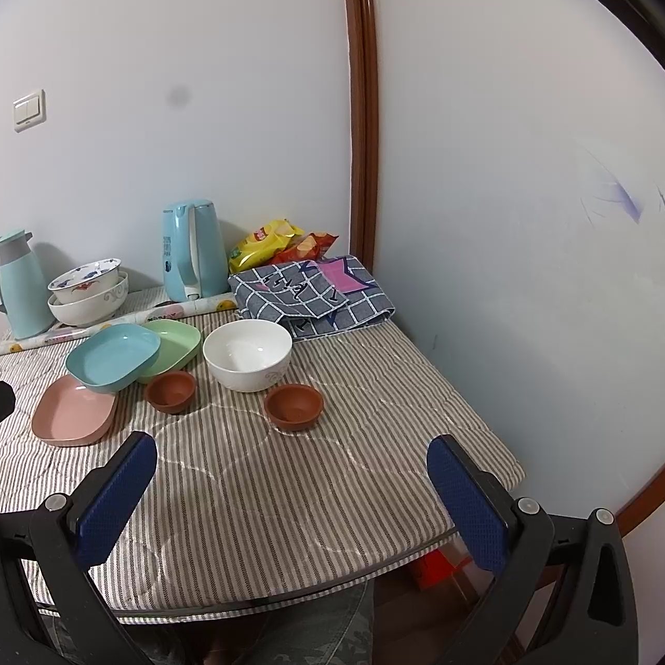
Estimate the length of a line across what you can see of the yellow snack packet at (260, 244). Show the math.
Actual size ≈ 16.6 cm
Edge pixels: (229, 267), (291, 224)
Apparent size = √((291 − 229)² + (267 − 224)²) = 75 px
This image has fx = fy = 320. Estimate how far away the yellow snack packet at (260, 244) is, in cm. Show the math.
Depth = focal length × actual size ÷ apparent size = 320 × 16.6 ÷ 75 = 70.8 cm
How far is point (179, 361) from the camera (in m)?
0.45
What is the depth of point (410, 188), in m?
0.60
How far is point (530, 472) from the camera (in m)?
0.40
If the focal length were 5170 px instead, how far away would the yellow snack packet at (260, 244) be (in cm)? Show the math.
Depth = focal length × actual size ÷ apparent size = 5170 × 16.6 ÷ 75 = 1144.3 cm
